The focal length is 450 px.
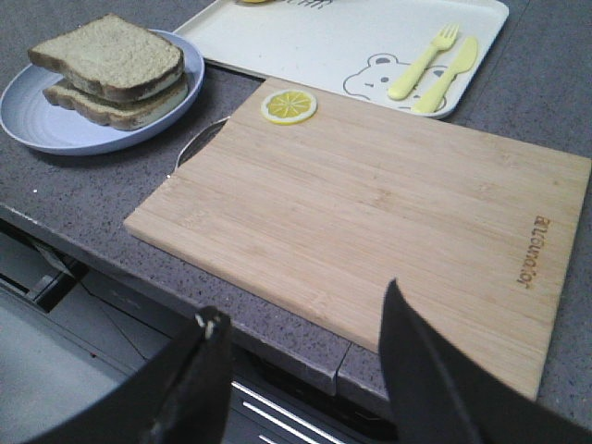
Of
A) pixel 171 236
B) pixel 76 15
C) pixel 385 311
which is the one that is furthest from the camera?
pixel 76 15

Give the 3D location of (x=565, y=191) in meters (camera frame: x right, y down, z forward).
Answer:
(0.220, -0.016, 0.371)

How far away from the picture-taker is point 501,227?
0.35 m

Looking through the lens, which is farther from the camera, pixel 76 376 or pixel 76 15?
pixel 76 376

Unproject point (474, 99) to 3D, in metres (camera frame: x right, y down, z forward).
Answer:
(0.191, -0.118, 0.485)

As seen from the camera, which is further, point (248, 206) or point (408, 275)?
point (248, 206)

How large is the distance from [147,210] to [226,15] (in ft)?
1.23

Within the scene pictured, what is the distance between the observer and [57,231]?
41.1 centimetres

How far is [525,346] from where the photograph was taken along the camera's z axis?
293 mm

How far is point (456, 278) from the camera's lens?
0.33 meters

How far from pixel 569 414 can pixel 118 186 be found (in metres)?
0.40

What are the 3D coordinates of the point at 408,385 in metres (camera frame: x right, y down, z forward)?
(0.022, 0.033, 0.087)

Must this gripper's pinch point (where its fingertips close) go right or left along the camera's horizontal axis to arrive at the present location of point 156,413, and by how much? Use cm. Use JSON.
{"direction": "left", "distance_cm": 2.3}

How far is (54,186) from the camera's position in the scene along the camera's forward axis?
0.45m

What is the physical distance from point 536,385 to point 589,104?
0.32m

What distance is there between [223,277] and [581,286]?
265 mm

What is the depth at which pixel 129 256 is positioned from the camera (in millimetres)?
386

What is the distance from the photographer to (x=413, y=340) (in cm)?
9.0

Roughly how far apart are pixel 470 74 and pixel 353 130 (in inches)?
6.44

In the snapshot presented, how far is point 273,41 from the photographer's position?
1.939 ft

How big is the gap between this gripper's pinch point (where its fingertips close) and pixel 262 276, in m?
0.23

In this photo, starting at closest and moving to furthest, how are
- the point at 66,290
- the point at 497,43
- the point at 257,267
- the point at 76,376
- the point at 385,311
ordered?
the point at 385,311 < the point at 257,267 < the point at 497,43 < the point at 66,290 < the point at 76,376

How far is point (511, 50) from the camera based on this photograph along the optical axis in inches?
21.18

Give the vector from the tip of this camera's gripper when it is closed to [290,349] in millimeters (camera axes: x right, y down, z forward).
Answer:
(-5, 65, 204)

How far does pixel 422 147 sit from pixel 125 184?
284 mm

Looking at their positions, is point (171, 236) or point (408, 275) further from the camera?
point (171, 236)

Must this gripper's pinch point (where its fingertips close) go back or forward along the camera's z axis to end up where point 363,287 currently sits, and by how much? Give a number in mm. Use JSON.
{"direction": "forward", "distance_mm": 214}
